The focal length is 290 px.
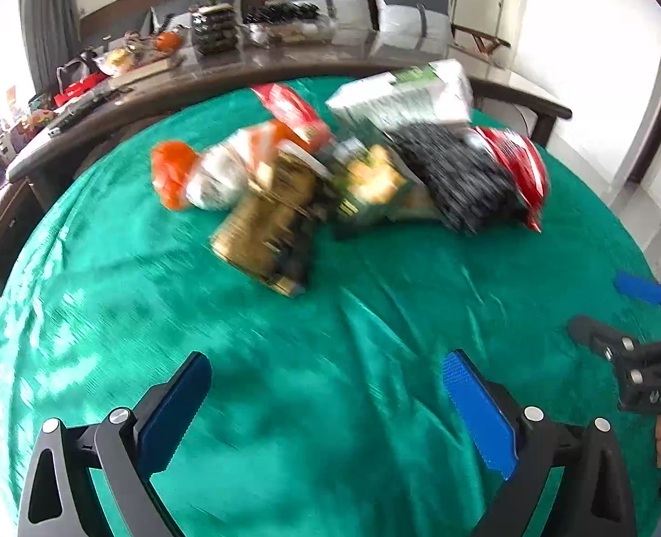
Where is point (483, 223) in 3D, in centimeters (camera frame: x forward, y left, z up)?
(13.8, -8.2, 2.5)

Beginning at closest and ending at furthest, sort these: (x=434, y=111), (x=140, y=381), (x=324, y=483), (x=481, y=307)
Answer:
(x=324, y=483)
(x=140, y=381)
(x=481, y=307)
(x=434, y=111)

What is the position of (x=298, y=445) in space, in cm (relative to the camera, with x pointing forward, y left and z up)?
(9.6, 1.2, -6.9)

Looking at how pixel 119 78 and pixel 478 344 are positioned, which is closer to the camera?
pixel 478 344

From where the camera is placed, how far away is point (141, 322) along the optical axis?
0.412 ft

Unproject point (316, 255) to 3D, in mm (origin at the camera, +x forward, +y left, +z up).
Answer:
(156, 7, 7)

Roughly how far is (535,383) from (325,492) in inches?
4.48

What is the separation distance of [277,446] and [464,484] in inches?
3.10

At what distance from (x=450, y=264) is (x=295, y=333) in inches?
3.77

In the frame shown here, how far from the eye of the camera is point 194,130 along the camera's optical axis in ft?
0.87

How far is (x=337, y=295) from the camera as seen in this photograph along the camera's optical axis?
0.14 meters

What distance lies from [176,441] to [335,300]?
9.5 centimetres

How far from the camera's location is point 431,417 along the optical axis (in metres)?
0.10

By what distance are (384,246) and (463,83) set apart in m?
0.15

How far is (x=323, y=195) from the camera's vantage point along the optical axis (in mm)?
155

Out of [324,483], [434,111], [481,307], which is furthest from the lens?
[434,111]

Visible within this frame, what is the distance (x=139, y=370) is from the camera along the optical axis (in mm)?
110

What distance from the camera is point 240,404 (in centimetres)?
10.5

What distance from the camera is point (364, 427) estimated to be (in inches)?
3.97

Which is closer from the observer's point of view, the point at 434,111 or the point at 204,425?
the point at 204,425

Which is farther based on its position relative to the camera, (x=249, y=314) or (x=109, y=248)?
(x=109, y=248)

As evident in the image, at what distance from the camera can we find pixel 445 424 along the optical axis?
3.94 inches

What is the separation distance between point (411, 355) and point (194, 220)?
154 mm
